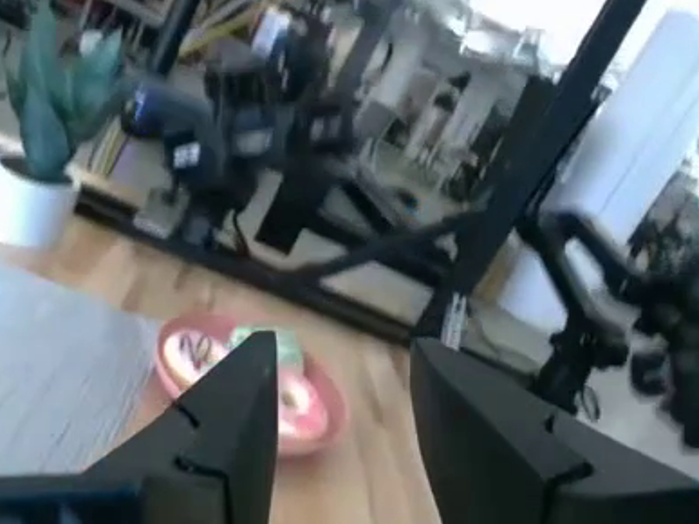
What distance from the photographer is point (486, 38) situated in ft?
12.787

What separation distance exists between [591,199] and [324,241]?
2.713 m

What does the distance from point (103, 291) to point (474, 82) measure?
12.394ft

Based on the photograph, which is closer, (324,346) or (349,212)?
(324,346)

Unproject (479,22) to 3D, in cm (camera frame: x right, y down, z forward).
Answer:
(83.9, -156.1, 387.7)

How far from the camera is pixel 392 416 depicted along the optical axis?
2.079ft

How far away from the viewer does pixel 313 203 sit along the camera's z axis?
100.5 cm

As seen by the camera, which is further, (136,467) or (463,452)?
(463,452)

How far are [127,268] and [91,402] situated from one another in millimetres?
256

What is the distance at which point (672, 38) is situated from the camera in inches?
121.28

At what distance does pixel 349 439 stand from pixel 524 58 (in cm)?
386.7

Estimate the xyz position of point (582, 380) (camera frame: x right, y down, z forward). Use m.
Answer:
(0.325, 0.166, 0.850)

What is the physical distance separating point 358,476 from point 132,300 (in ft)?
0.943

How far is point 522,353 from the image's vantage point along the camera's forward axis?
35.98 inches

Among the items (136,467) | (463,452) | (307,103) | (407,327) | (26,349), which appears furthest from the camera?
(407,327)

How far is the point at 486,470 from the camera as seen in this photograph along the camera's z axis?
0.076 metres

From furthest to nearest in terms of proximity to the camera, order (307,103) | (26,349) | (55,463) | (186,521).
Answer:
1. (307,103)
2. (26,349)
3. (55,463)
4. (186,521)

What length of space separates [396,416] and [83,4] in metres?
3.775

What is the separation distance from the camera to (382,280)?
2.943 ft

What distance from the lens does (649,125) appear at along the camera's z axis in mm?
3184

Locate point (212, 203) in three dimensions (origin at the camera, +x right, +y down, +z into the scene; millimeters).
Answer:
(-175, -74, 729)

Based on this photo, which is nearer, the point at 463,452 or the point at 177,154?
the point at 463,452

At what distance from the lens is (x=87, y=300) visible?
1.782 feet
